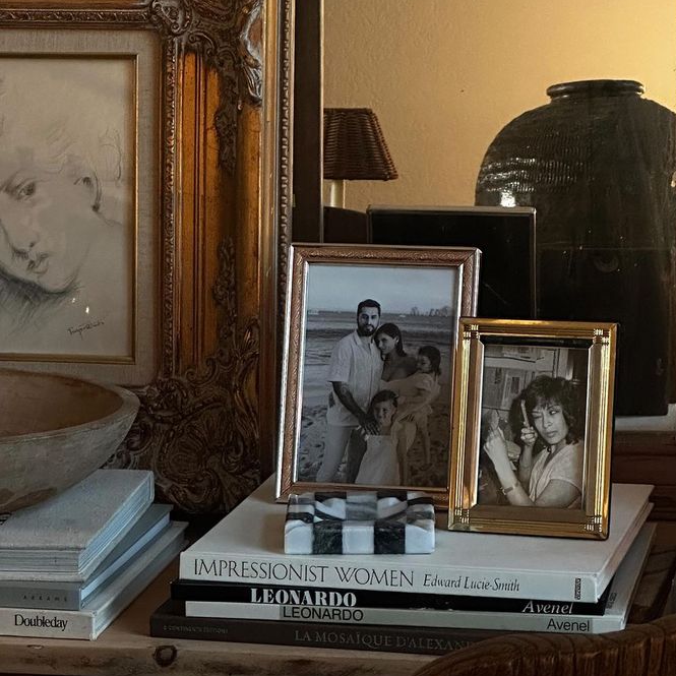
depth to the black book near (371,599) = 1.34 m
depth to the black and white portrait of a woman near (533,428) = 1.45 m
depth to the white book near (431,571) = 1.34 m
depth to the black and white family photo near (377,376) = 1.50 m
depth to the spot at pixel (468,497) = 1.43 m
